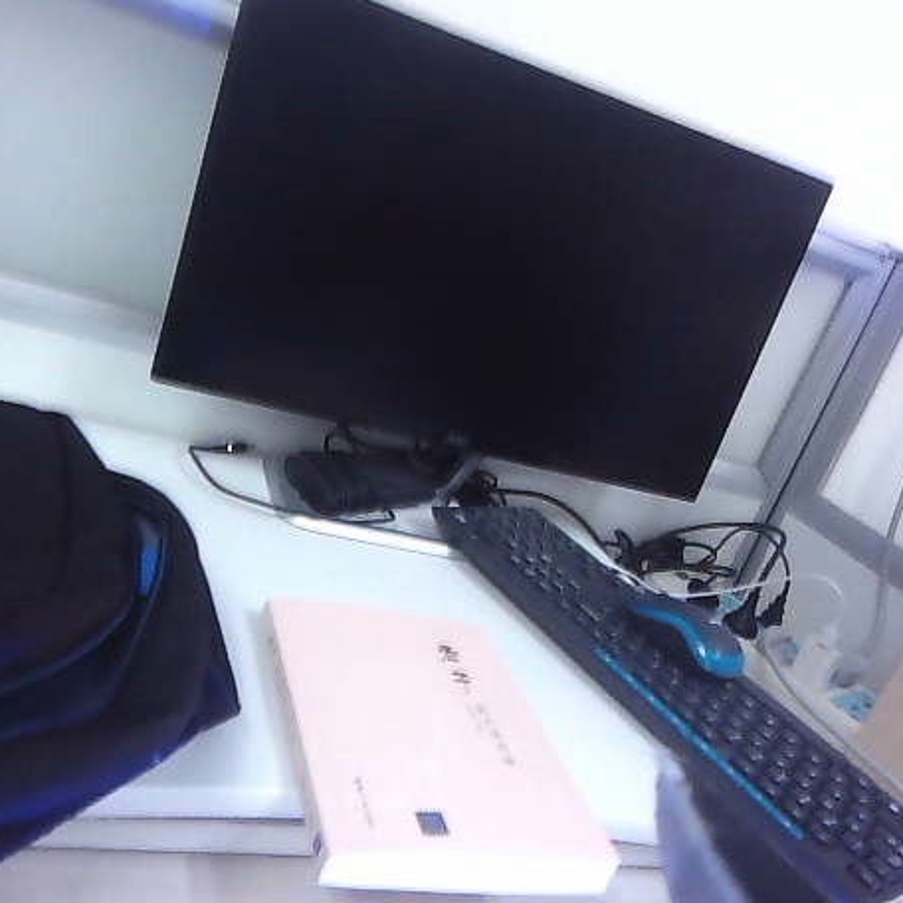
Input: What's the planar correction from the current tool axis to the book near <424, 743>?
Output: 0.8 inches right, 12.5 inches down
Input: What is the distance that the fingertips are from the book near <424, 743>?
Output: Approx. 16.9 inches
